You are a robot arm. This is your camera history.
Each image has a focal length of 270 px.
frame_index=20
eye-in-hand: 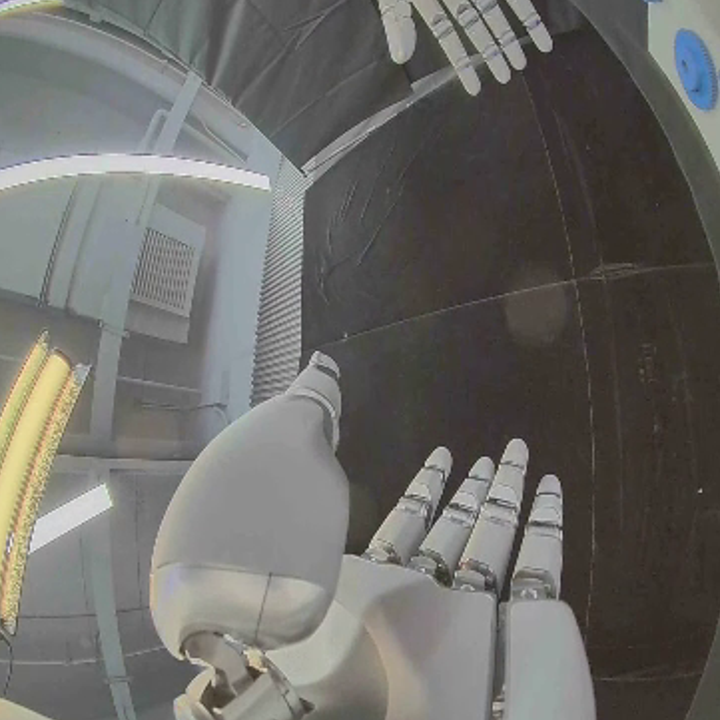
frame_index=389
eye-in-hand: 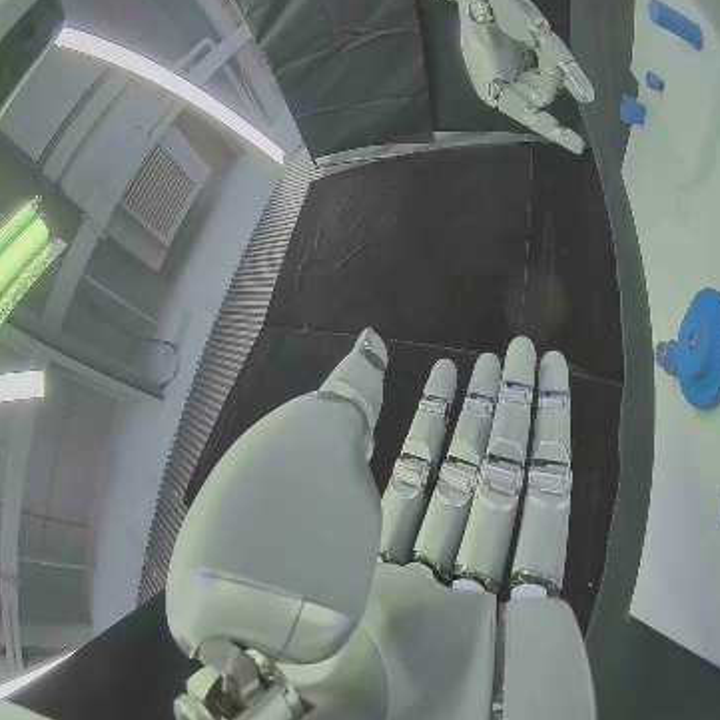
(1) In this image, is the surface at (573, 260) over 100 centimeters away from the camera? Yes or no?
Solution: no
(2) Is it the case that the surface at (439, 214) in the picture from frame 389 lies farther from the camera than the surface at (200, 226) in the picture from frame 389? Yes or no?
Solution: no
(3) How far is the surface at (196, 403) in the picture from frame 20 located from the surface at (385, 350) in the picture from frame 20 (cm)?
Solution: 198.0
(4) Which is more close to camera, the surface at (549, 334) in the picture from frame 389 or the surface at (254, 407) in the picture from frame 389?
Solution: surface at (549, 334) in the picture from frame 389
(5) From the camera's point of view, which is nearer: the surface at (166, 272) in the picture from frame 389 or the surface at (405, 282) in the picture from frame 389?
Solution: surface at (405, 282) in the picture from frame 389
